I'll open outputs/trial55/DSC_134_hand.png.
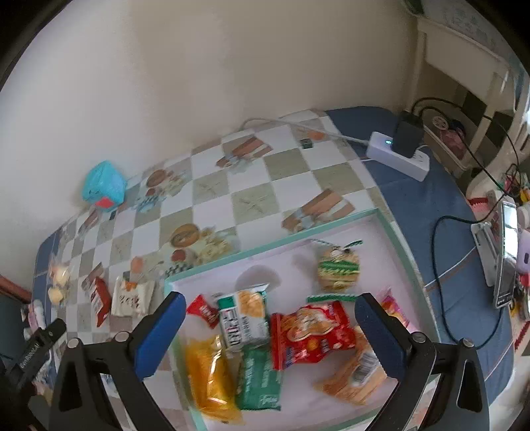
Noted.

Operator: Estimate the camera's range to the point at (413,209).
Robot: around 25.2 centimetres
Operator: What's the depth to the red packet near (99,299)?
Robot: around 24.3 centimetres
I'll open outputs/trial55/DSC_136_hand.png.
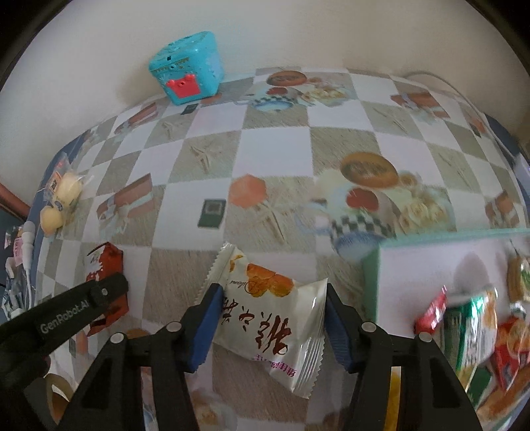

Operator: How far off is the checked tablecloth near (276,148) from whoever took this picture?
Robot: around 16.9 centimetres
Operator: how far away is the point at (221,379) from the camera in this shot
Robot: around 11.1 centimetres
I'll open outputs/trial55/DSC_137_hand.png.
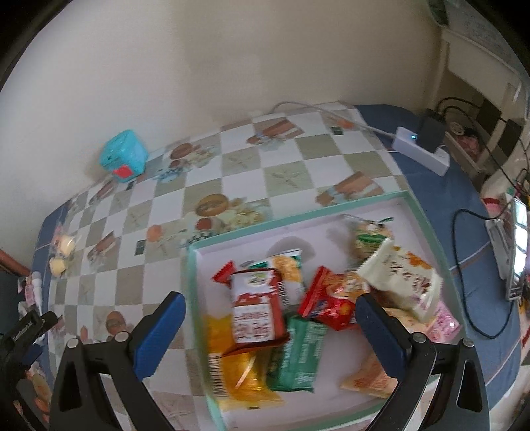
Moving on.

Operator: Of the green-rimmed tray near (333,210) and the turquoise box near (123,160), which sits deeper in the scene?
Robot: the turquoise box
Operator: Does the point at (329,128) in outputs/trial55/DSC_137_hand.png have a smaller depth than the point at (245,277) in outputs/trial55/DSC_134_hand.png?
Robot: no
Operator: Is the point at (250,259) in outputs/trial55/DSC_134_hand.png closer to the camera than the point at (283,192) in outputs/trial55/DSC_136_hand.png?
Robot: no
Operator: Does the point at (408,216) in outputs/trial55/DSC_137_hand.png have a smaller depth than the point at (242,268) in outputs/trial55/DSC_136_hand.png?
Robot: no
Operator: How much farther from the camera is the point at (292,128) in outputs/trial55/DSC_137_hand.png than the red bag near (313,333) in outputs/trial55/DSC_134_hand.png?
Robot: 17.0 centimetres
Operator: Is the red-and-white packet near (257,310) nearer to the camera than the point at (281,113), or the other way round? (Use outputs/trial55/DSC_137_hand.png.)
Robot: the red-and-white packet near (257,310)
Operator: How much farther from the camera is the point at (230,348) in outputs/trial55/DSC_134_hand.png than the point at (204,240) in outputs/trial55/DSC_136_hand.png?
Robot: 4.2 centimetres
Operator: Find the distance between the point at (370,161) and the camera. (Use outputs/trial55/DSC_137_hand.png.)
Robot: around 28.6 centimetres
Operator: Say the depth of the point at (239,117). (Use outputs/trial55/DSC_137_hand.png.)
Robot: around 37.5 centimetres
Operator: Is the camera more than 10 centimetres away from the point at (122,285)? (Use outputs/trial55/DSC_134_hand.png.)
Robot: yes
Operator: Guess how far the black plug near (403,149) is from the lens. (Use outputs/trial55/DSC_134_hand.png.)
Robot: around 25.4 centimetres
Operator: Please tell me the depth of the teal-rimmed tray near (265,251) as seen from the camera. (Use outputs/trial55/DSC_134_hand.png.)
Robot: around 24.4 centimetres
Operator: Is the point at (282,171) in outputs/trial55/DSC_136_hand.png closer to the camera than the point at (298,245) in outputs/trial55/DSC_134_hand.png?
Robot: yes
